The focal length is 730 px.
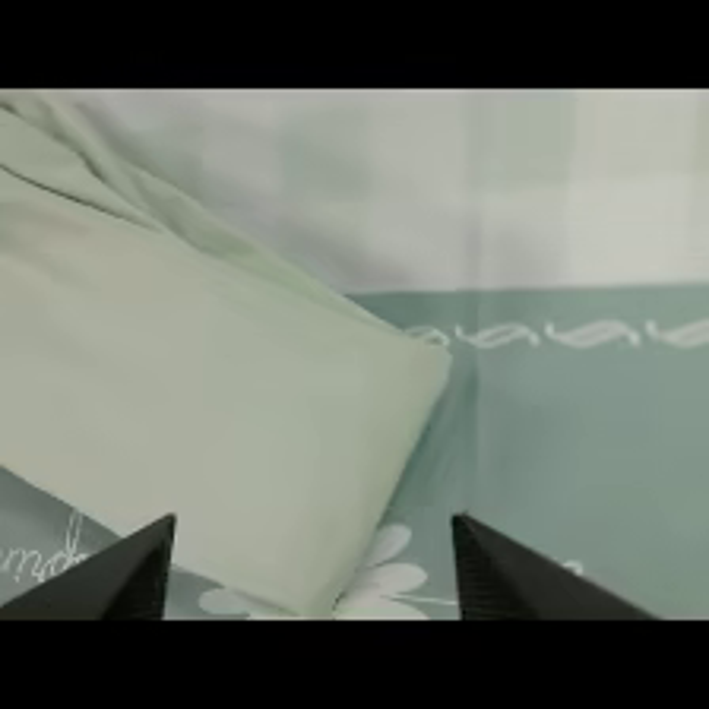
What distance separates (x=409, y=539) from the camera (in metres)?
0.319

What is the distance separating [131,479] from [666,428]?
0.814 feet

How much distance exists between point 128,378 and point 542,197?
0.702ft

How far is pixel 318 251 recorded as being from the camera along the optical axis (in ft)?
1.083

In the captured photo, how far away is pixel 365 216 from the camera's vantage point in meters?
0.319

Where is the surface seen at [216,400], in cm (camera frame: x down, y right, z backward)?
(0.3, -4.4, -35.2)

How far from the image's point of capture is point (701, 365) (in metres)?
0.265

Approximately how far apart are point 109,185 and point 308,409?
0.154 meters

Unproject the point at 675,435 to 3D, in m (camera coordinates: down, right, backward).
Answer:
(0.015, 0.136, -0.269)

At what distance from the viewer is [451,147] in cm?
29.9

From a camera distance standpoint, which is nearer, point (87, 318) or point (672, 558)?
point (672, 558)

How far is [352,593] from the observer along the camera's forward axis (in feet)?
1.094

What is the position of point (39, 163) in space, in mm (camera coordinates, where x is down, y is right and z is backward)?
(-118, -137, -370)

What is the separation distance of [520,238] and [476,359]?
0.051 metres

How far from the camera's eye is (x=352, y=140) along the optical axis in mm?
318

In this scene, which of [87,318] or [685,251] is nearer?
[685,251]

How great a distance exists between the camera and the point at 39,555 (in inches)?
16.81

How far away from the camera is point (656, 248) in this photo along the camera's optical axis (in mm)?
271

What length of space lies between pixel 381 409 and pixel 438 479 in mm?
39

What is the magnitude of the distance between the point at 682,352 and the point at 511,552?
14.6cm
